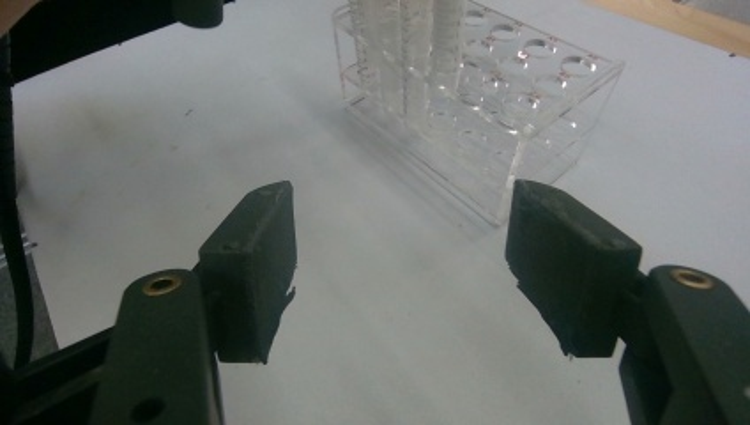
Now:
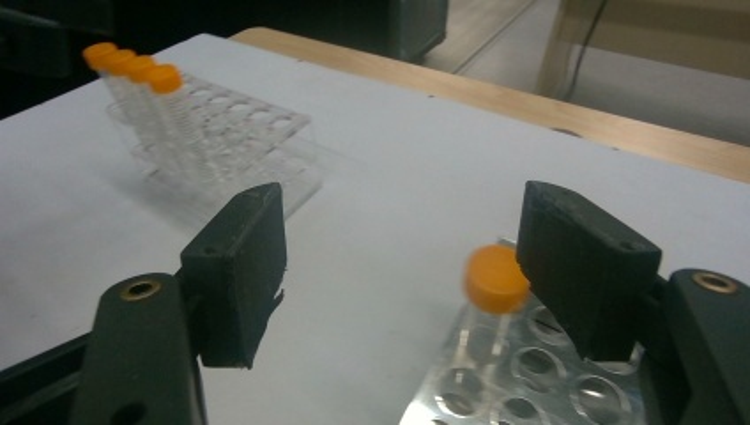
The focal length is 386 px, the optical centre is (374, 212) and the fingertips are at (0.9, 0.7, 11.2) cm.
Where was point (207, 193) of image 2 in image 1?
[426, 141]
